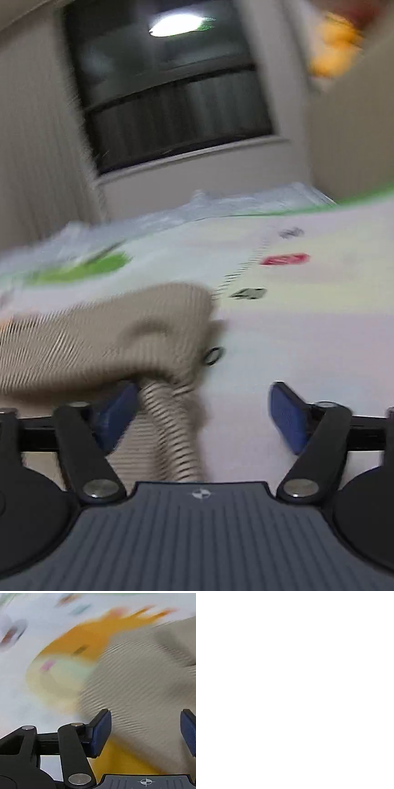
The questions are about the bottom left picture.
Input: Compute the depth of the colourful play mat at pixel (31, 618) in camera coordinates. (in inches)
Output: about 17.2 in
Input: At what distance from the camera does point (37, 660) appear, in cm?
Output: about 30.9 cm
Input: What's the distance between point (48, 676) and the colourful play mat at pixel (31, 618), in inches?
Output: about 8.8 in
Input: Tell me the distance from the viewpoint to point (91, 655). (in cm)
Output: about 30.1 cm
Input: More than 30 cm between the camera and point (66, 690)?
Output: no
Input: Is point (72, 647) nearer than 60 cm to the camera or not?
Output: yes
